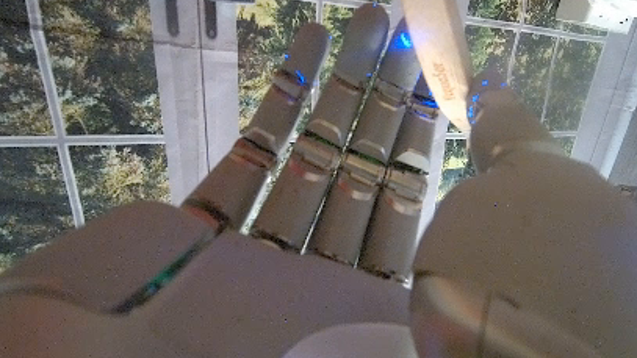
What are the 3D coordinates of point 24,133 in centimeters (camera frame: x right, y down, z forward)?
(-35.7, -5.3, 49.1)

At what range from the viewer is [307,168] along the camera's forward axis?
4.56 inches

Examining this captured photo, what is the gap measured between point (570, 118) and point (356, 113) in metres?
0.841

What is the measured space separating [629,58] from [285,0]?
0.739m

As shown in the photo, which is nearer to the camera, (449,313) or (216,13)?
(449,313)

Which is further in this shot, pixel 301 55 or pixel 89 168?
pixel 89 168

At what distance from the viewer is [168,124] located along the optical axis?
1.720ft

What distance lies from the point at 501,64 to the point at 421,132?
622 millimetres

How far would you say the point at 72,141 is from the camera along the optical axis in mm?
507

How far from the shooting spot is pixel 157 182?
1.821 ft

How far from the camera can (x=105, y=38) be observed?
0.465 metres

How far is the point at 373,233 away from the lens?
0.377 ft

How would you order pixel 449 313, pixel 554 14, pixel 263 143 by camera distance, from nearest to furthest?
pixel 449 313 < pixel 263 143 < pixel 554 14

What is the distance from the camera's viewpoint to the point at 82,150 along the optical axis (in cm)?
51.4

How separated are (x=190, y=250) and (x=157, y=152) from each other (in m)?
0.507

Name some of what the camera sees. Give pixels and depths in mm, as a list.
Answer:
- toothbrush [434,25]: 101 mm

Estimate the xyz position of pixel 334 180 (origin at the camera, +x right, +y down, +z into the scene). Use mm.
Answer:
(6, 0, 119)

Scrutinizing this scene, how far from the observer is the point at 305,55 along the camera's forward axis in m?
0.127
